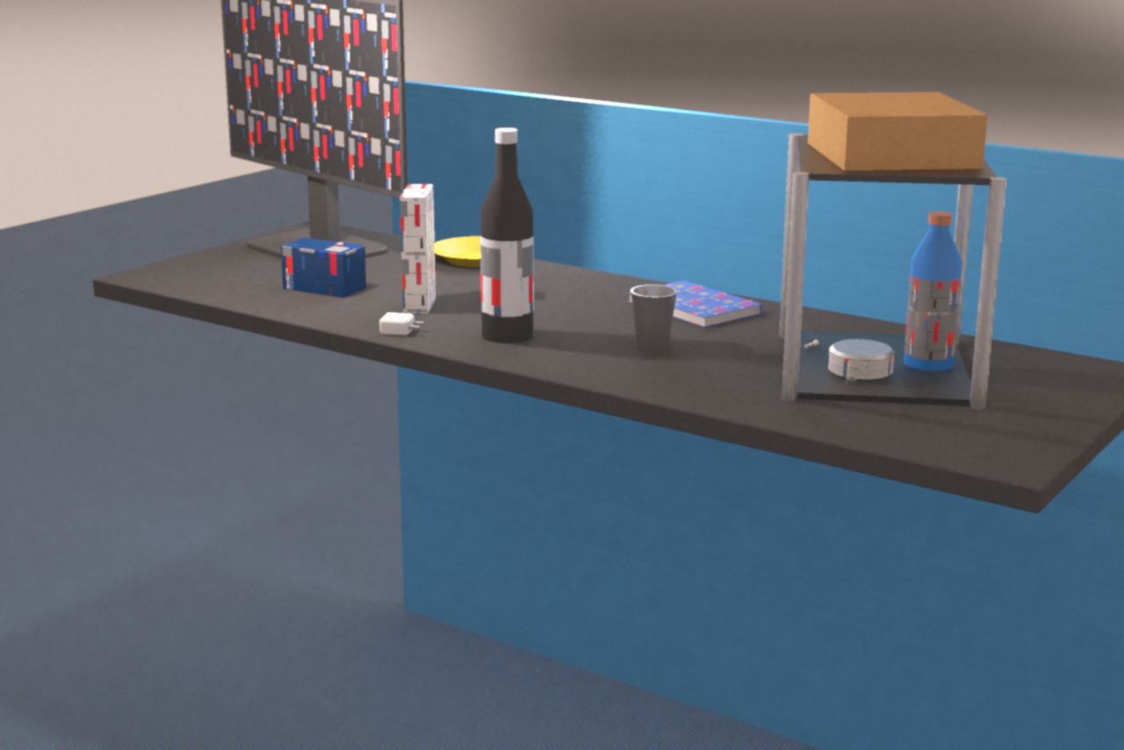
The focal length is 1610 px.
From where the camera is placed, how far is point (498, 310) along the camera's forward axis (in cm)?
229.5

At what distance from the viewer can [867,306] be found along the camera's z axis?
106.77 inches

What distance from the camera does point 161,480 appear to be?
424.0cm

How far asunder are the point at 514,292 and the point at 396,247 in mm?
618

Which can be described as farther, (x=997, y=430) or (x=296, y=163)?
(x=296, y=163)

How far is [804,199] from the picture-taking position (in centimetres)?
199.4

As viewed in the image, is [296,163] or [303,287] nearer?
[303,287]

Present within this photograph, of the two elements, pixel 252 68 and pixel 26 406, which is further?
pixel 26 406

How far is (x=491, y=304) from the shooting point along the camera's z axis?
7.537 ft

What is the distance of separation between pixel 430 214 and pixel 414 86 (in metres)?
0.759

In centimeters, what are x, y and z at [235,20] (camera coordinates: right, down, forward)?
(-57.9, -62.9, 285.7)

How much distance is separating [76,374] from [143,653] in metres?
1.947

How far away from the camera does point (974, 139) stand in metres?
2.009

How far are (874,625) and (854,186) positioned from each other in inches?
31.02

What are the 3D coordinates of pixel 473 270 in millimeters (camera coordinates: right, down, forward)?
(-148, -176, 2702)

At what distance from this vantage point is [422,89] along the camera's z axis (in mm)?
3130

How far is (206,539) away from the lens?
388.6cm
